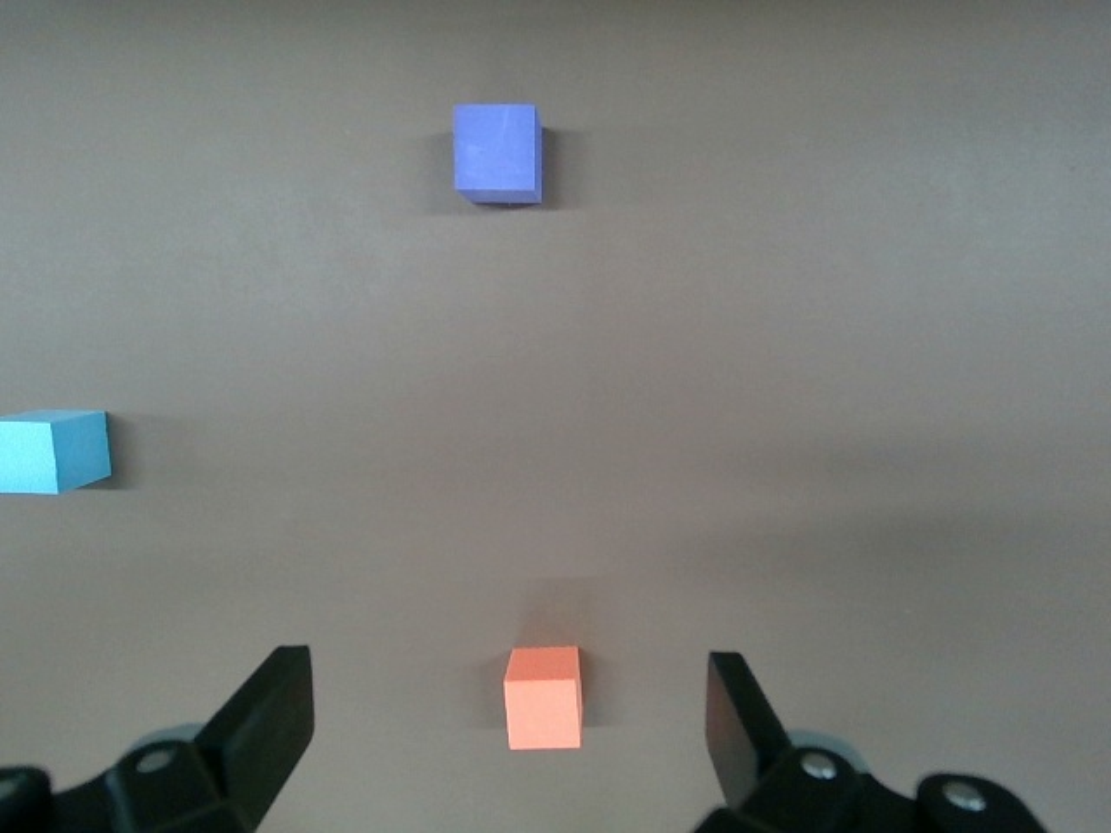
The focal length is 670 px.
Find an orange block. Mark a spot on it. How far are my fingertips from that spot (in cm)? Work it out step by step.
Where the fingertips would meet: pixel (515, 663), depth ≈ 16.4 cm
Orange block: pixel (542, 675), depth ≈ 57.1 cm
Forward = object depth − fingertip depth = 57.1 − 16.4 = 40.7 cm
Right of the fingertips ≈ -0.4 cm
Down from the fingertips ≈ 15.9 cm
Straight-line distance = √(forward² + right² + down²) = √(40.7² + (-0.4)² + 15.9²) = 43.7 cm
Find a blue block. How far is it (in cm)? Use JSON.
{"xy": [52, 450], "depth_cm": 53.6}
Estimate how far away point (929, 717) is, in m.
0.605
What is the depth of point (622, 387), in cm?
57.0
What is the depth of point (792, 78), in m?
0.523
